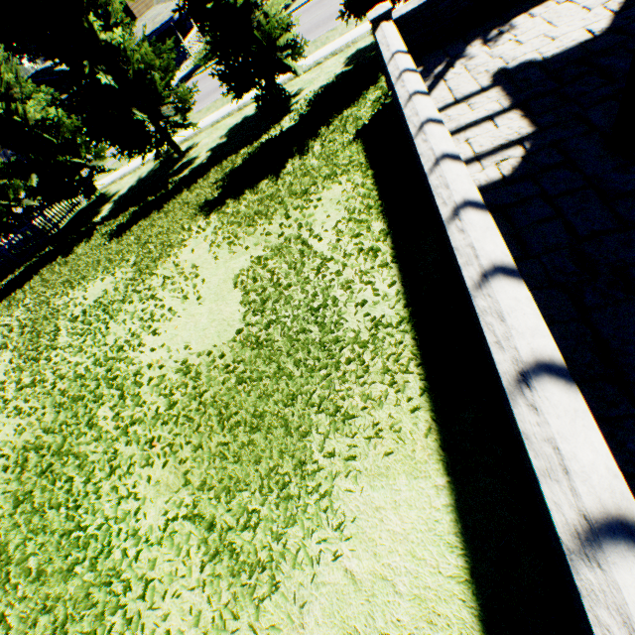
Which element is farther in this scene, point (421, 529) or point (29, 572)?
point (29, 572)

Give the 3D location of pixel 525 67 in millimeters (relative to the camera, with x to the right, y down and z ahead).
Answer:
(3166, -3801, 4836)

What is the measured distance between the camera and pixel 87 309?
25.0 ft

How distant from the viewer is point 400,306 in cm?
372

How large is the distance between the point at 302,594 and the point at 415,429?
5.35ft

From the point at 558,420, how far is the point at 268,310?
369cm

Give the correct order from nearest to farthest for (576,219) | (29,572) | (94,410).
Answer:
(576,219) → (29,572) → (94,410)

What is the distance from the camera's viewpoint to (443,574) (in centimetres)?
228

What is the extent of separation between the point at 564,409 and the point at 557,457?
27 centimetres

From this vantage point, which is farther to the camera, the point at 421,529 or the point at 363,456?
the point at 363,456

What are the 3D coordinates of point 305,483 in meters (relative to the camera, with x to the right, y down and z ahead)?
(-0.12, 1.58, 3.02)

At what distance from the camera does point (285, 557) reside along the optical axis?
2768mm

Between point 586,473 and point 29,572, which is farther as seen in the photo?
point 29,572

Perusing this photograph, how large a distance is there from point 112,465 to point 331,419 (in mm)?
3222

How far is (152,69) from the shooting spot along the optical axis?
40.2ft

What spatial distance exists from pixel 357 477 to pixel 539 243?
292 cm

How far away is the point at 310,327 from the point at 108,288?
6530 millimetres

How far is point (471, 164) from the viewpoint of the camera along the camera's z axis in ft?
13.9

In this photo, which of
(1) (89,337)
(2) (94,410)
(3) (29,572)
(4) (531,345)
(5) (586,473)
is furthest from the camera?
(1) (89,337)

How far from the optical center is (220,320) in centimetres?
513

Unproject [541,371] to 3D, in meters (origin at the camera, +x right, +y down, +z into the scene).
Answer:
(1.32, 0.32, 1.88)

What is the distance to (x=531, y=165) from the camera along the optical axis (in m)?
3.80

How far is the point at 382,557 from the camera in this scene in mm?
2482
